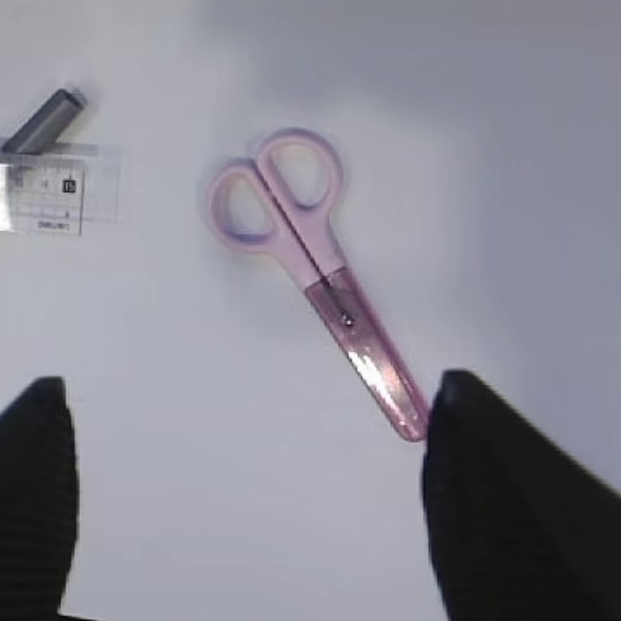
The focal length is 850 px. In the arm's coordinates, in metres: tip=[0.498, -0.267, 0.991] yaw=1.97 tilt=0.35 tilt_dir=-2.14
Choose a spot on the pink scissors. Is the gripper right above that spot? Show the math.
Pink scissors: at (311, 252)
Where the gripper would land: (344, 214)
Offset right in the picture ≈ -0.013 m
Offset up in the picture ≈ -0.014 m
Picture right, in the arm's axes = (cos(yaw), sin(yaw)) = (cos(1.97), sin(1.97)) = (-0.389, 0.921)
Picture up, in the arm's axes = (-sin(yaw), cos(yaw)) = (-0.921, -0.389)
Move = offset right × picture right + offset up × picture up = -0.013 × (-0.389, 0.921) + (-0.014) × (-0.921, -0.389) = (0.018, -0.007) m
Goal = tip + move = (0.498, -0.267) + (0.018, -0.007) = (0.516, -0.274) m
Length of the move = √(0.018² + (-0.007)²) = 0.019 m
Lined up (within 0.02 m)? 0.019 < 0.02, so yes
